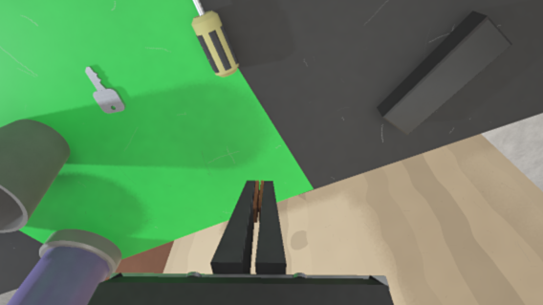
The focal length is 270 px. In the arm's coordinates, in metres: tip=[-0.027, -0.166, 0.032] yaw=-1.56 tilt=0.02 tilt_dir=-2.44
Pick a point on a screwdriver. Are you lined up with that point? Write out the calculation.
Screwdriver: at (213, 39)
Where the gripper would land: (266, 98)
Offset right in the image ≈ -0.033 m
Offset up in the image ≈ 0.052 m
Image right, in the arm's axes = (cos(yaw), sin(yaw)) = (cos(-1.56), sin(-1.56)) = (0.011, -1.000)
Image up, in the arm's axes = (-sin(yaw), cos(yaw)) = (1.000, 0.011)
Move = offset right * image right + offset up * image up = -0.033 * (0.011, -1.000) + 0.052 * (1.000, 0.011) = (0.052, 0.034) m
Target = tip + move = (-0.027, -0.166) + (0.052, 0.034) = (0.025, -0.132) m
Distance to move = sqrt(0.052^2 + 0.034^2) = 0.062 m
Lined up (within 0.02 m)? 0.062 >= 0.02, so no
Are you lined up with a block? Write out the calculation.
Block: at (445, 72)
Where the gripper would land: (266, 98)
Offset right in the image ≈ 0.131 m
Offset up in the image ≈ 0.032 m
Image right, in the arm's axes = (cos(yaw), sin(yaw)) = (cos(-1.56), sin(-1.56)) = (0.011, -1.000)
Image up, in the arm's axes = (-sin(yaw), cos(yaw)) = (1.000, 0.011)
Move = offset right * image right + offset up * image up = 0.131 * (0.011, -1.000) + 0.032 * (1.000, 0.011) = (0.033, -0.131) m
Target = tip + move = (-0.027, -0.166) + (0.033, -0.131) = (0.006, -0.297) m
Distance to move = sqrt(0.033^2 + (-0.131)^2) = 0.135 m
Lined up (within 0.02 m)? 0.135 >= 0.02, so no
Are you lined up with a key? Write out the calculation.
Key: at (105, 94)
Where the gripper would land: (266, 98)
Offset right in the image ≈ -0.132 m
Offset up in the image ≈ 0.003 m
Image right, in the arm's axes = (cos(yaw), sin(yaw)) = (cos(-1.56), sin(-1.56)) = (0.011, -1.000)
Image up, in the arm's axes = (-sin(yaw), cos(yaw)) = (1.000, 0.011)
Move = offset right * image right + offset up * image up = -0.132 * (0.011, -1.000) + 0.003 * (1.000, 0.011) = (0.002, 0.132) m
Target = tip + move = (-0.027, -0.166) + (0.002, 0.132) = (-0.025, -0.034) m
Distance to move = sqrt(0.002^2 + 0.132^2) = 0.132 m
Lined up (within 0.02 m)? 0.132 >= 0.02, so no
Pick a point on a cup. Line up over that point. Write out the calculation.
Cup: at (17, 171)
Where the gripper would land: (266, 98)
Offset right in the image ≈ -0.183 m
Offset up in the image ≈ -0.033 m
Image right, in the arm's axes = (cos(yaw), sin(yaw)) = (cos(-1.56), sin(-1.56)) = (0.011, -1.000)
Image up, in the arm's axes = (-sin(yaw), cos(yaw)) = (1.000, 0.011)
Move = offset right * image right + offset up * image up = -0.183 * (0.011, -1.000) + (-0.033) * (1.000, 0.011) = (-0.035, 0.183) m
Target = tip + move = (-0.027, -0.166) + (-0.035, 0.183) = (-0.062, 0.017) m
Distance to move = sqrt((-0.035)^2 + 0.183^2) = 0.186 m
Lined up before moving (within 0.02 m)? 0.186 >= 0.02, so no
